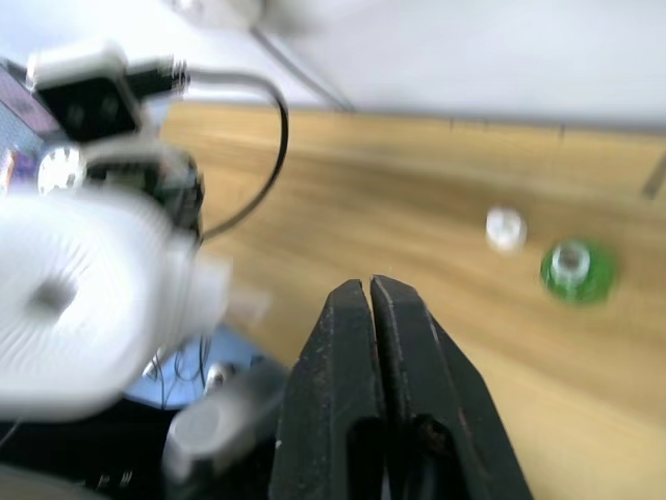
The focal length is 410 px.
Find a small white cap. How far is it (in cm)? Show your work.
Location: (506, 226)
Edges: (506, 207), (506, 252)
Span in pixels = 252 - 207 = 45 px
Real span: about 3.8 cm
Depth = focal length * real span / span in pixels = 410 * 3.8 / 45 = 34.6 cm
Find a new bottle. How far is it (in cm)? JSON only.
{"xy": [575, 270], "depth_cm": 27.3}
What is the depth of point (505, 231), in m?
0.321
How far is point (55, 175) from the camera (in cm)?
27.1
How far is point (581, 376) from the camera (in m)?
0.280
